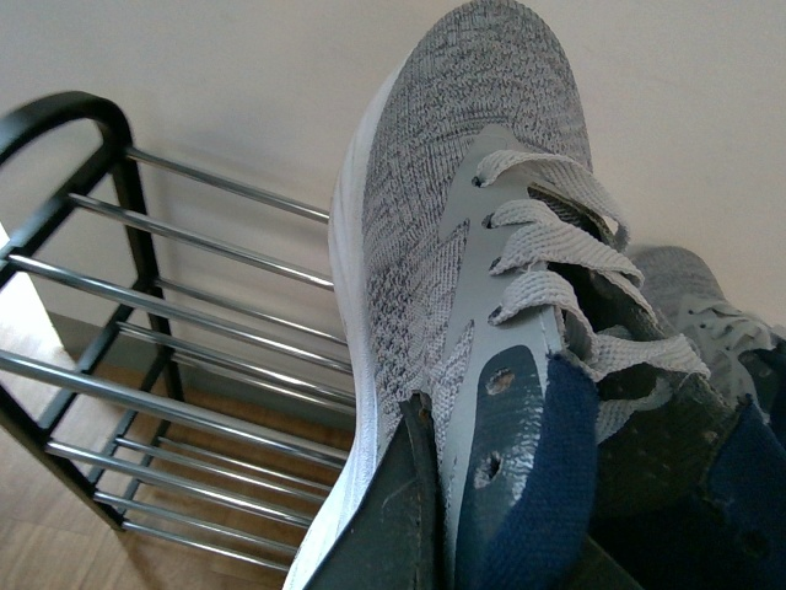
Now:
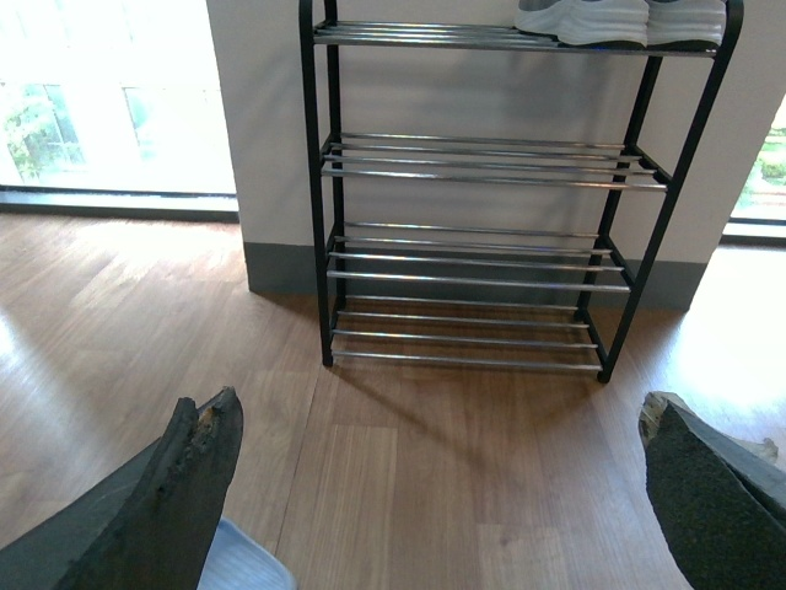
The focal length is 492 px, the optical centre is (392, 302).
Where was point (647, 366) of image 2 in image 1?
hidden
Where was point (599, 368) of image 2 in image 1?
hidden
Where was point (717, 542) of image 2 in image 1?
on the gripper
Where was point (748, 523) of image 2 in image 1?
on the gripper
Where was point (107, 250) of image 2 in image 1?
out of view
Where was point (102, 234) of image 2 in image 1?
out of view
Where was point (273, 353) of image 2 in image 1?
hidden
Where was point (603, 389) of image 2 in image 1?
hidden
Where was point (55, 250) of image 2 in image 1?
out of view
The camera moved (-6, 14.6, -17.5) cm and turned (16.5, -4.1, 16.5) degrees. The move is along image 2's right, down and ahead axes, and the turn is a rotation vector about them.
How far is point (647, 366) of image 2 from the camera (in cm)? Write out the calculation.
Match in image 1: hidden, so can't triangulate
Depth ≈ 89.0 cm
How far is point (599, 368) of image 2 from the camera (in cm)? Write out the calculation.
Match in image 1: hidden, so can't triangulate
Depth ≈ 86.4 cm
